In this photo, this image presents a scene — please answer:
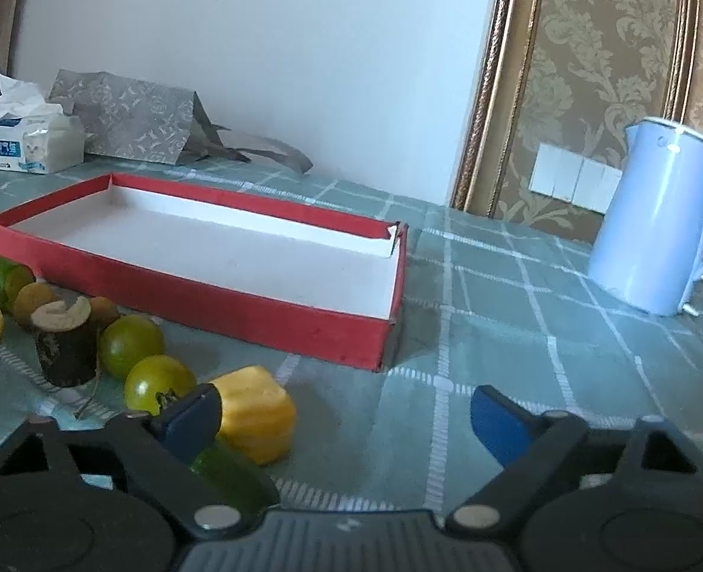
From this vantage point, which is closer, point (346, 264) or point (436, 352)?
point (436, 352)

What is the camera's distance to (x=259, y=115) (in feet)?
2.80

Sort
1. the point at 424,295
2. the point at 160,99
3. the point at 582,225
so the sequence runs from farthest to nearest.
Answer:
1. the point at 582,225
2. the point at 160,99
3. the point at 424,295

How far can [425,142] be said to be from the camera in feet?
2.70

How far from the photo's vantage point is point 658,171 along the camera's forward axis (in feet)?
1.40

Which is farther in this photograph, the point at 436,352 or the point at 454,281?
the point at 454,281

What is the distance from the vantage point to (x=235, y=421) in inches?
6.49

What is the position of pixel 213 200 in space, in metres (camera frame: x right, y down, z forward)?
(-0.137, -0.085, 0.420)

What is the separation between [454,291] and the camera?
38.8cm

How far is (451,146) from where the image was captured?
81.8 centimetres

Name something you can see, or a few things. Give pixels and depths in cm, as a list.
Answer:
- yellow chunk (257,419): 16.9 cm
- green tomato (155,381): 16.9 cm
- red tray (217,291): 24.2 cm
- blue kettle (668,226): 42.8 cm
- green-checked cloth (538,356): 31.0 cm

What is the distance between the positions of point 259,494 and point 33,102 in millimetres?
634

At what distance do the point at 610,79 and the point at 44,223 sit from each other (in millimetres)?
862

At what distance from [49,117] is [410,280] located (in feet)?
1.72

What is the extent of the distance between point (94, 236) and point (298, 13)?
2.189ft

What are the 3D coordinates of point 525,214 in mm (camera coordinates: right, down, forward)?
(315, -129, 752)

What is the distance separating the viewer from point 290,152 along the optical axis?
685 millimetres

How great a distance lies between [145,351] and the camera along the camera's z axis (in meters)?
0.20
